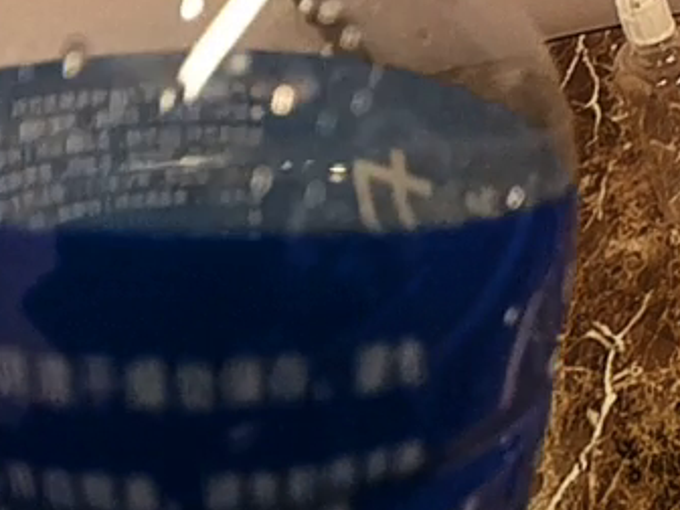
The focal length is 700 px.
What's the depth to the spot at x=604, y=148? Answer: 58.2 centimeters
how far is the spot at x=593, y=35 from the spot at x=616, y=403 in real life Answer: 44.4 centimeters
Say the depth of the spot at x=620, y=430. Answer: 40.9 centimeters
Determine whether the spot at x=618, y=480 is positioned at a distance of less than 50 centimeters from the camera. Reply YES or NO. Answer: YES
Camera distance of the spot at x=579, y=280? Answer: 50.6 centimeters
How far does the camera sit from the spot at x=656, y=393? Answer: 41.2 centimeters
